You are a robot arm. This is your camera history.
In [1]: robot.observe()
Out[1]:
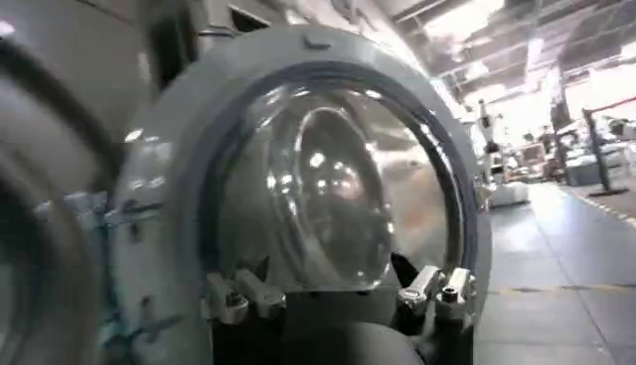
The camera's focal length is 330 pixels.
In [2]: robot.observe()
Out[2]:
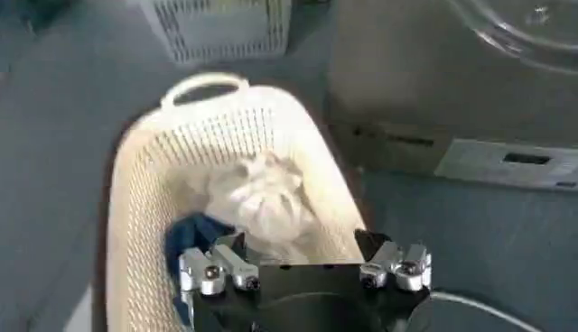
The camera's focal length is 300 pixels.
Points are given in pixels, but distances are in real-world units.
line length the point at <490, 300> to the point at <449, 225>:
12.8 cm
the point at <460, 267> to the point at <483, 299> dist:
5.3 cm
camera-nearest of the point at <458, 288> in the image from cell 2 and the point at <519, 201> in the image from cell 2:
the point at <458, 288> in the image from cell 2
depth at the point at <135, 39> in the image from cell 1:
44.1 cm
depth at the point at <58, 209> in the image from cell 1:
28.0 cm
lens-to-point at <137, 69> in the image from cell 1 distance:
43.2 cm
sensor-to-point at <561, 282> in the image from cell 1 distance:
128.1 cm
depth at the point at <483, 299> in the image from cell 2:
45.2 cm
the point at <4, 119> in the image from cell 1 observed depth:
27.6 cm
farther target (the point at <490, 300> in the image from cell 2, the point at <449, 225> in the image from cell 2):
the point at <449, 225> in the image from cell 2
